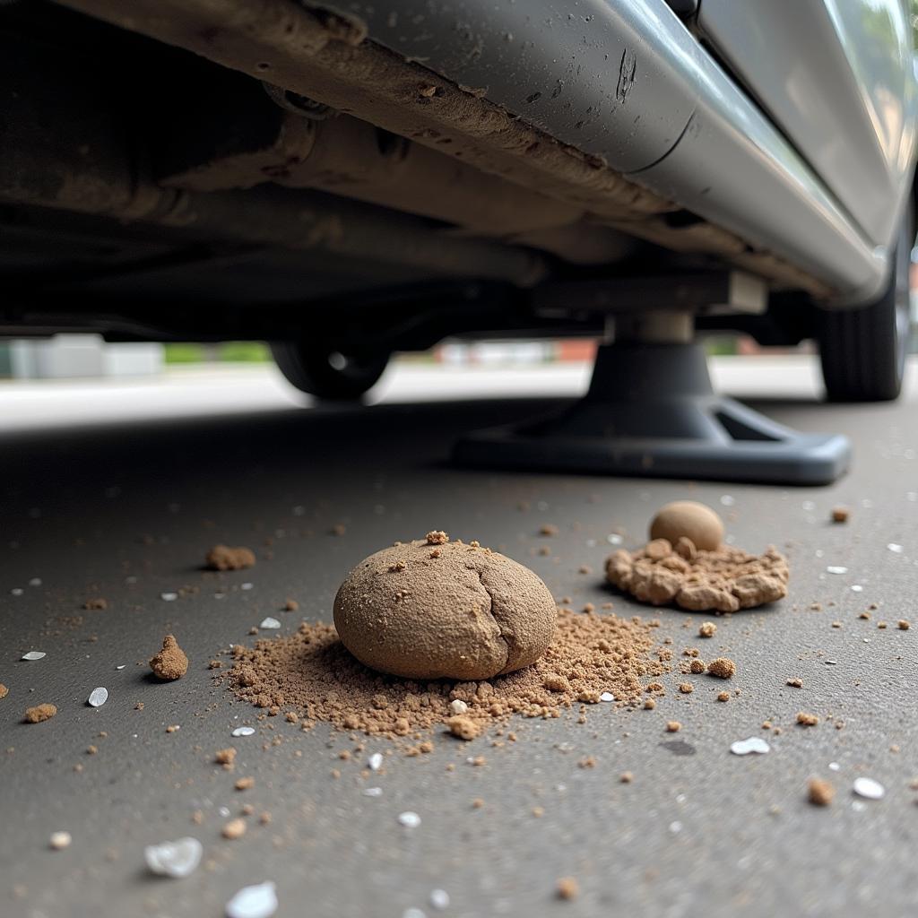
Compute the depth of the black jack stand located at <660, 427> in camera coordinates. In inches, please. Roughly 35.2 in.
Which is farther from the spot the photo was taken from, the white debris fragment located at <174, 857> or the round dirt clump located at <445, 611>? The round dirt clump.
